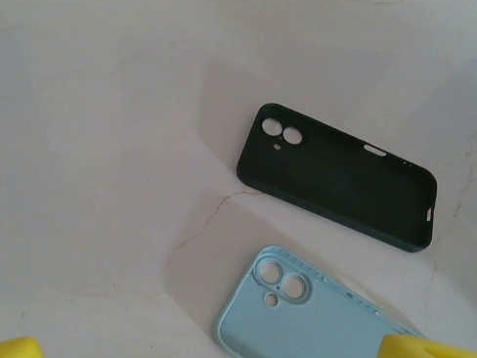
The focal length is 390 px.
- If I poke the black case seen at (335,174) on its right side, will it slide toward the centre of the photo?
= yes
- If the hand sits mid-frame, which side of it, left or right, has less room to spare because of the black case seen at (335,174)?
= right
